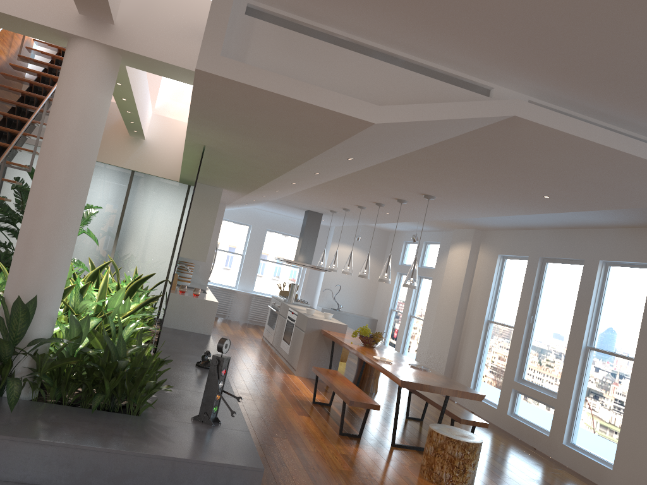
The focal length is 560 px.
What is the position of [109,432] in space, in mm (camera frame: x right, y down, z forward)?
(-1191, 1061, 3120)

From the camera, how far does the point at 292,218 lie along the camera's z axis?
502 inches

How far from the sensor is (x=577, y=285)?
679 centimetres

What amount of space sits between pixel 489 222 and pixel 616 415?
3.09 meters

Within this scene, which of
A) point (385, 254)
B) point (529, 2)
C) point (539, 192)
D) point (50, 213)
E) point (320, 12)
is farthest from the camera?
point (385, 254)

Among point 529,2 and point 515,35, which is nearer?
point 529,2

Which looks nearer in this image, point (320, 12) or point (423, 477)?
point (320, 12)

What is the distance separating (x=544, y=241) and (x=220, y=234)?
727 centimetres

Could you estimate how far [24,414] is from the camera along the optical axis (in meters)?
3.10

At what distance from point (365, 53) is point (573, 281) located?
5107 mm

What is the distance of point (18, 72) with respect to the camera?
690 centimetres

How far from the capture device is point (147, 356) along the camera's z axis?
417 cm

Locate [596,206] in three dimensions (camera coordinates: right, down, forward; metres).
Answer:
(2.24, -0.30, 4.59)

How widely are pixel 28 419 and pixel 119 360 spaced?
568mm

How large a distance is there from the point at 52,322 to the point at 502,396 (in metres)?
5.98

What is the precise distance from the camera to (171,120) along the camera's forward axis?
25.2ft

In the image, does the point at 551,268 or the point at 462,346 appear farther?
the point at 462,346

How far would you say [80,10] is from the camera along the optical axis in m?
3.34

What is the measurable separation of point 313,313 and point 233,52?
603cm

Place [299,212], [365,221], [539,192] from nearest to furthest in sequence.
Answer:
1. [539,192]
2. [365,221]
3. [299,212]

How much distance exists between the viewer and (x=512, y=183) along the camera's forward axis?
4.47 metres

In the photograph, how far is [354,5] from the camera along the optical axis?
2.52 metres

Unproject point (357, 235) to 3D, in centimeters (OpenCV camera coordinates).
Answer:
(71, -14, 1183)
